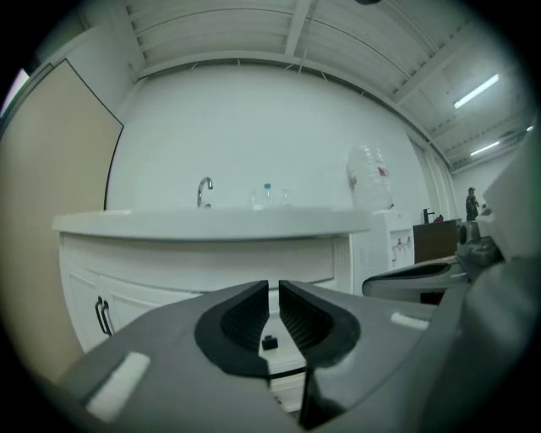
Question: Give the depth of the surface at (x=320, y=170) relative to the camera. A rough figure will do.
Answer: Approx. 81 centimetres

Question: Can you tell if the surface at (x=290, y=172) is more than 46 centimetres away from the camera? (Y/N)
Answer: Y

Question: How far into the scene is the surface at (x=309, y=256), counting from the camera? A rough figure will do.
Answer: Approx. 23 centimetres

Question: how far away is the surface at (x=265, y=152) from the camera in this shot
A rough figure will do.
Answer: Approx. 76 centimetres

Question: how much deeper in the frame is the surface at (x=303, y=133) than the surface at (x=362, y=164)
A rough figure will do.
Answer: Approx. 15 centimetres

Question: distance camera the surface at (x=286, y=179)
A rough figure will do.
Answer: Approx. 75 centimetres

